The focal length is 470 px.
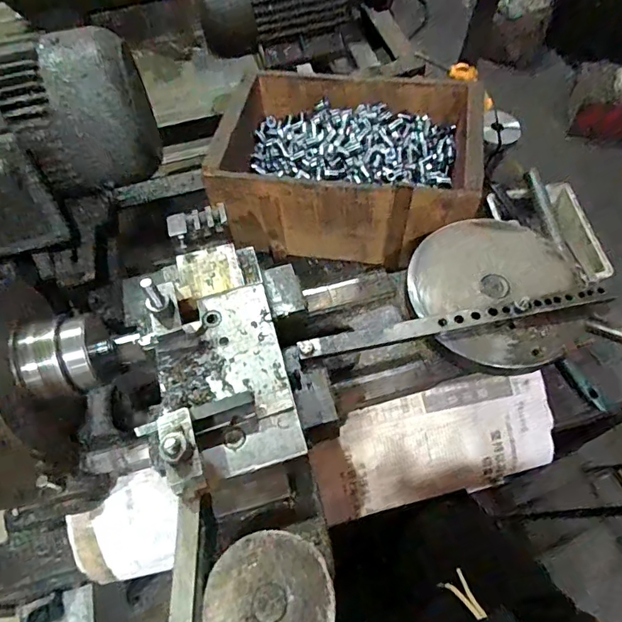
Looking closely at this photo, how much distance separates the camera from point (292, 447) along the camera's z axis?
0.385 meters

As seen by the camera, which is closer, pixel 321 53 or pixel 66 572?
pixel 66 572

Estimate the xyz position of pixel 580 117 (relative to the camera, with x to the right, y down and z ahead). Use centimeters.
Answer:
(116.7, -83.8, 201.7)

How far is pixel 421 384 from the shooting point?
493mm

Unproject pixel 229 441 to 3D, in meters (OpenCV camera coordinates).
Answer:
(-0.069, 0.109, 0.390)

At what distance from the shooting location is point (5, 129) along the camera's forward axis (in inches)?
20.95

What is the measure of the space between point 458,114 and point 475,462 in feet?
1.611

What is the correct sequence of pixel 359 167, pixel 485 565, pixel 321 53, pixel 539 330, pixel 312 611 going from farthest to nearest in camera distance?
pixel 321 53
pixel 359 167
pixel 485 565
pixel 539 330
pixel 312 611

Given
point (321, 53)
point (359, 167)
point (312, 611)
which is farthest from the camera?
point (321, 53)

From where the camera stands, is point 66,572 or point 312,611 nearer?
point 312,611

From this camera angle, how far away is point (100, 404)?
0.517 meters

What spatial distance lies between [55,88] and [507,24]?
2.280 meters

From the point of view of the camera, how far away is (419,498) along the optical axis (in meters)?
0.557

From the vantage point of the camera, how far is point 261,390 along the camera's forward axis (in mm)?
409

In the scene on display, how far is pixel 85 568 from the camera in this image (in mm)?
531

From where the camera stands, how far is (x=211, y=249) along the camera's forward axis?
21.21 inches

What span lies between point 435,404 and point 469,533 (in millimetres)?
160

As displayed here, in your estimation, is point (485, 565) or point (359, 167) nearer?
point (485, 565)

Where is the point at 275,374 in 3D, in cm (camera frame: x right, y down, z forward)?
(-3.2, 5.7, 41.6)

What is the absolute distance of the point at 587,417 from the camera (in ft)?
1.893

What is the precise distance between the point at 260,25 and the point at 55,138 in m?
0.468

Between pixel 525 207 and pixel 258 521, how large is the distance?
583mm

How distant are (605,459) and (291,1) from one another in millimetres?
1347
